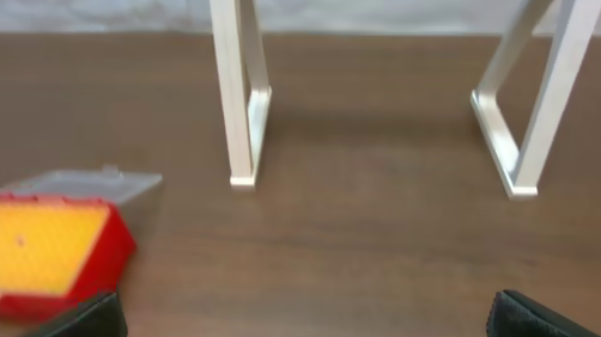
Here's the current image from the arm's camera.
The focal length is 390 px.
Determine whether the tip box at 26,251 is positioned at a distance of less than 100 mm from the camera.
No.

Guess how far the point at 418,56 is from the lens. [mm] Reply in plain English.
Looks like 585 mm.

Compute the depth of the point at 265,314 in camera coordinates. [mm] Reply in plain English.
Approximately 318 mm.

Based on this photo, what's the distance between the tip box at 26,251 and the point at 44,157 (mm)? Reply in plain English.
Looks like 196 mm.

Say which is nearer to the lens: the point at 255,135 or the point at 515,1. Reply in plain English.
Closer: the point at 255,135

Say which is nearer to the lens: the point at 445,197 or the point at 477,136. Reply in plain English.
Going with the point at 445,197.

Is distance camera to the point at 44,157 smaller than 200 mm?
No.

